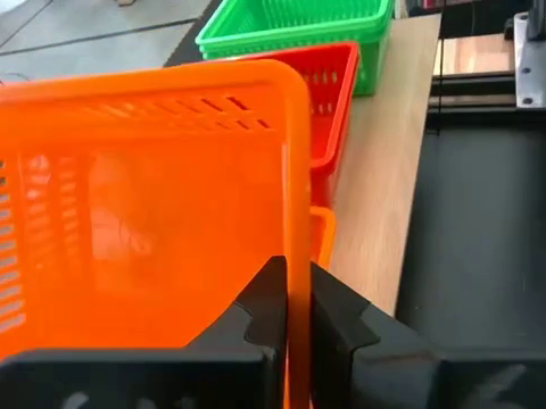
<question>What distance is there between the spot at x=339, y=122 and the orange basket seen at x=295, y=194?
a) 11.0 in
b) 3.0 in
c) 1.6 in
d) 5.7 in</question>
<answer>d</answer>
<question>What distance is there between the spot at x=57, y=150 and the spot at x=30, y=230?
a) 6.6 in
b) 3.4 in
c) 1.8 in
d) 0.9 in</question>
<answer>c</answer>
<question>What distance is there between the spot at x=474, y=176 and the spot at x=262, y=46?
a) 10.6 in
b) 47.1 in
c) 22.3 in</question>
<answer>a</answer>
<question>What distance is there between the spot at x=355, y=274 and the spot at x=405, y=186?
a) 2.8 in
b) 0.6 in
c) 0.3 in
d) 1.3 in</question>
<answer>a</answer>
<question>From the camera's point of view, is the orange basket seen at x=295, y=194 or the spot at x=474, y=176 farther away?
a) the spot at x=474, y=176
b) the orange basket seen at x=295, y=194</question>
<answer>a</answer>
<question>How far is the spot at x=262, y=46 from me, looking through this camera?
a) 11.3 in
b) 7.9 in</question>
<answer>a</answer>
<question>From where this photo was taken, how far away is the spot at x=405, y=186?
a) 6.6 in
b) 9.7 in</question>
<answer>b</answer>
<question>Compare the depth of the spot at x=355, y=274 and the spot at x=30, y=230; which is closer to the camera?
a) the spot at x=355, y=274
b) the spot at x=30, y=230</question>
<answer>b</answer>
